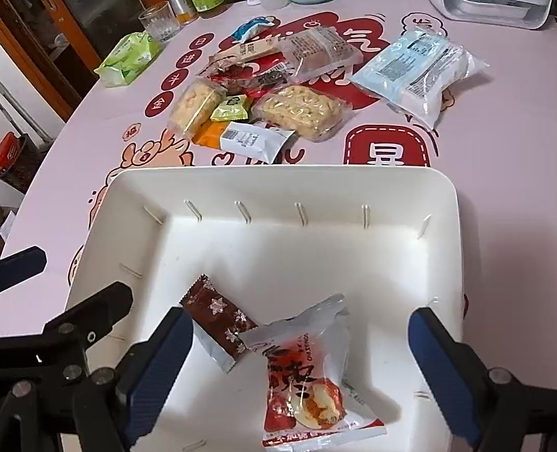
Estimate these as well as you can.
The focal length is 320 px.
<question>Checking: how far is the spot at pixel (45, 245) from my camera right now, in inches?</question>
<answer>16.2</answer>
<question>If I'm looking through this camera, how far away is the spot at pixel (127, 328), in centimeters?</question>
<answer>29.8</answer>
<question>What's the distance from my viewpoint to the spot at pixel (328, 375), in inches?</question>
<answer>7.8</answer>
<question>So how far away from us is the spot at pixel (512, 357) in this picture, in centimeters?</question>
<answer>19.9</answer>
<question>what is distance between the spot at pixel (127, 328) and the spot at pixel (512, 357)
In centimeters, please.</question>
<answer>37.5</answer>
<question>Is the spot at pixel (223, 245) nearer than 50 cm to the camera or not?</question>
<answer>Yes</answer>
